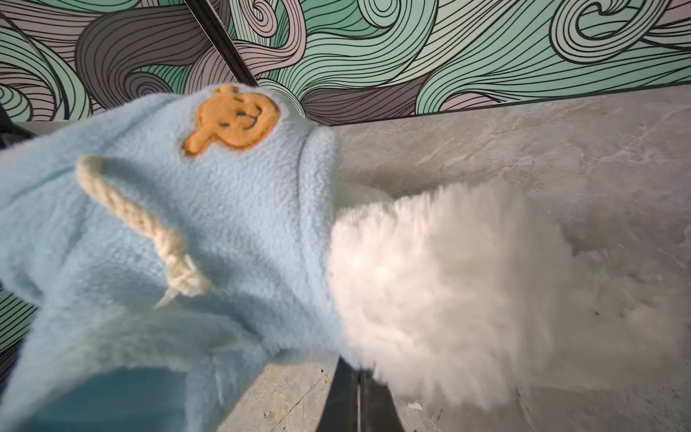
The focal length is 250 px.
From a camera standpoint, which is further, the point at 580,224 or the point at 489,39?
the point at 489,39

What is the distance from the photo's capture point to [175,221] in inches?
3.24

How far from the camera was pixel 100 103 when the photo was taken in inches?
20.04

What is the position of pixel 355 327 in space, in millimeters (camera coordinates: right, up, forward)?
(3, -27, 65)

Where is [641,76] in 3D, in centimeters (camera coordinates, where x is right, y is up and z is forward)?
(41.0, 18.2, 32.0)

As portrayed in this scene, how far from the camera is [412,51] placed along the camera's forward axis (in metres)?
0.455

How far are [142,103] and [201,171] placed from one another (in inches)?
1.74

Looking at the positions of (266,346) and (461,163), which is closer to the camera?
(266,346)

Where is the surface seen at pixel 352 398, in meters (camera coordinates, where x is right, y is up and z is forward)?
(0.002, -0.042, 0.063)

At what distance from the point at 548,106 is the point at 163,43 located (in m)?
0.763

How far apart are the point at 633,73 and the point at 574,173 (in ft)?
0.680

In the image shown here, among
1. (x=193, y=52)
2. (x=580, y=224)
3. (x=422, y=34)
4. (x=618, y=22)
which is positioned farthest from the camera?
(x=193, y=52)

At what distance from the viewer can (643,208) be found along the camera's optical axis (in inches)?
8.57

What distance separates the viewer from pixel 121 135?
0.092 meters

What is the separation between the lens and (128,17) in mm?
522

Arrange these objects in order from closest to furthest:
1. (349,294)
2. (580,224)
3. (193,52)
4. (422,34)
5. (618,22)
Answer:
(349,294)
(580,224)
(618,22)
(422,34)
(193,52)

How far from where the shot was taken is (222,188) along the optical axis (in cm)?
8.2

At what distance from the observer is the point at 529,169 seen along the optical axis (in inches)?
11.77

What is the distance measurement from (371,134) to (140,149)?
47.0cm

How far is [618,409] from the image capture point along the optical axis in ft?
0.506

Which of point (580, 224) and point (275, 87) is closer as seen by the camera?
point (580, 224)

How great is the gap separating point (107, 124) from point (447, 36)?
19.01 inches

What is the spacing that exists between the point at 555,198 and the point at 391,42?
38.0cm
